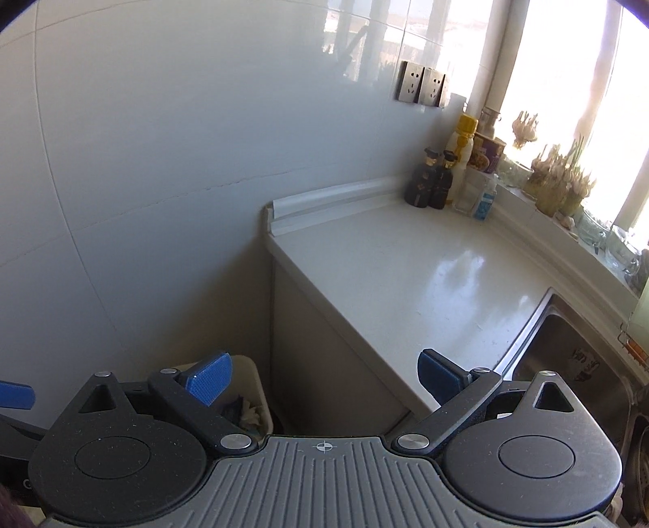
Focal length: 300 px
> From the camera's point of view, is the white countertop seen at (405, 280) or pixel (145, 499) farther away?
I'd go with the white countertop seen at (405, 280).
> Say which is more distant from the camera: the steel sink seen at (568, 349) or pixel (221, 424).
It's the steel sink seen at (568, 349).
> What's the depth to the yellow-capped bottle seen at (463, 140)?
Somewhere near 63.9 cm.
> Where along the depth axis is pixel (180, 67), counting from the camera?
The camera is 28.1 cm from pixel (180, 67).
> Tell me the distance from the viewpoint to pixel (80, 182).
Roughly 29.1 cm from the viewpoint.
